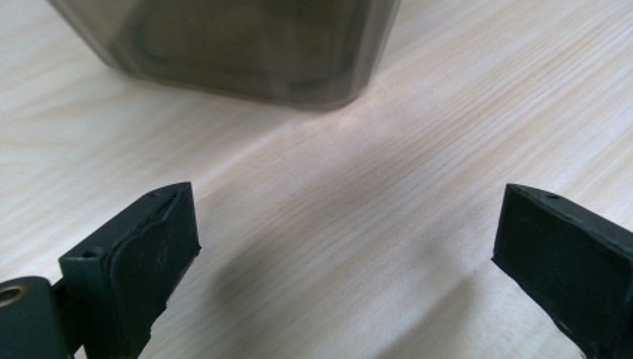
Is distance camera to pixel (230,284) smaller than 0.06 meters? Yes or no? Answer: No
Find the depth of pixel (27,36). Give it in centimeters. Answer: 15.5 centimeters
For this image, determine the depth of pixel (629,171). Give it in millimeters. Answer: 123 millimeters
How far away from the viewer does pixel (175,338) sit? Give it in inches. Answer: 3.8 inches
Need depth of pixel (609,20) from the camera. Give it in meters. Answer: 0.162 meters
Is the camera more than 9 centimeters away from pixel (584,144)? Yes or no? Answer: Yes
